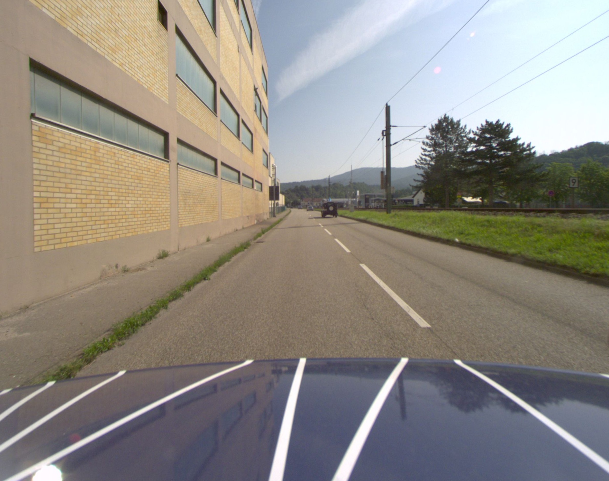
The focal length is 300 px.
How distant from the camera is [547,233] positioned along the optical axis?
27.8ft

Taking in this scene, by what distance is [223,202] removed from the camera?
1518 centimetres

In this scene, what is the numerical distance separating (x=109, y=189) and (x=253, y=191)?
17.9 meters

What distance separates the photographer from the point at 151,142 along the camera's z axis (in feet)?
26.8

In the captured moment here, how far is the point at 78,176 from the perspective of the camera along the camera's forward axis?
5413 millimetres

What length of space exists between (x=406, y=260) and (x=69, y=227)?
783cm

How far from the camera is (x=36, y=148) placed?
4.50 m

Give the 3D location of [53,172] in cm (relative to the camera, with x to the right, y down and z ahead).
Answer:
(-415, -114, 486)

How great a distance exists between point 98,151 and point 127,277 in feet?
9.27

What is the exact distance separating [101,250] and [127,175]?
1836 mm

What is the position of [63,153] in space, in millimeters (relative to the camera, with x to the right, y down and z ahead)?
(-4170, -1504, 5050)

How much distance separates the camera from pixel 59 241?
5081mm

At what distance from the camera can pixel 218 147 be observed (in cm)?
1412

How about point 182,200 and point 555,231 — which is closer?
point 555,231

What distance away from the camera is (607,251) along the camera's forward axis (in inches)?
253

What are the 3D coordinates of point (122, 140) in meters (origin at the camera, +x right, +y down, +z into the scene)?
(-4.36, -2.40, 6.96)

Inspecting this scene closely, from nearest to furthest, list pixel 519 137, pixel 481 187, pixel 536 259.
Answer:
pixel 536 259
pixel 519 137
pixel 481 187

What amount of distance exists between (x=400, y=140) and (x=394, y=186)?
3.96 metres

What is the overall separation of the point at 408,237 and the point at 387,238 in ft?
3.41

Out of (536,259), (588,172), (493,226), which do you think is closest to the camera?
(536,259)

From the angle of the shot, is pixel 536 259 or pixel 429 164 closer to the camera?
pixel 536 259

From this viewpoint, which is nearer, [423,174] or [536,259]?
[536,259]

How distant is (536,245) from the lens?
8037 mm
